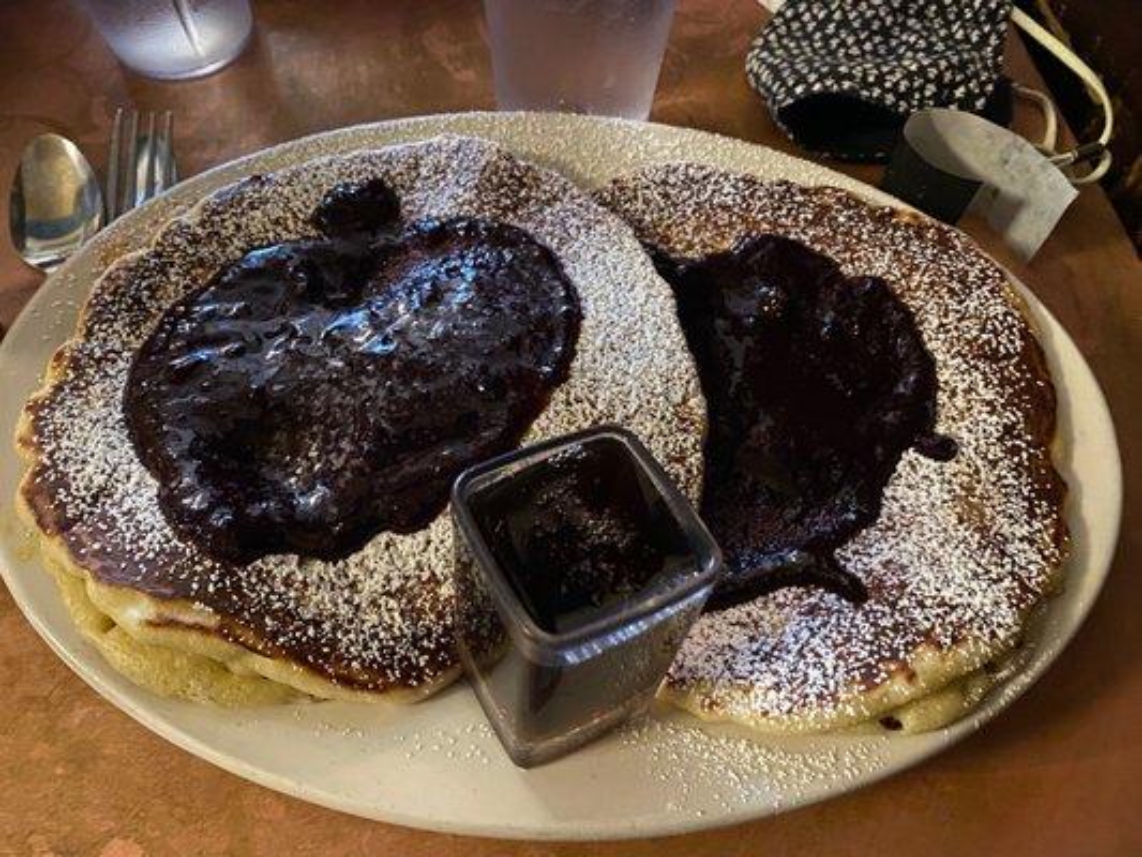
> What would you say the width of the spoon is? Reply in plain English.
It measures about 3.4 cm.
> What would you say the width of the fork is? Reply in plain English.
It measures about 2.5 cm.
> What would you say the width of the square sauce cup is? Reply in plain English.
It measures about 6.5 cm.
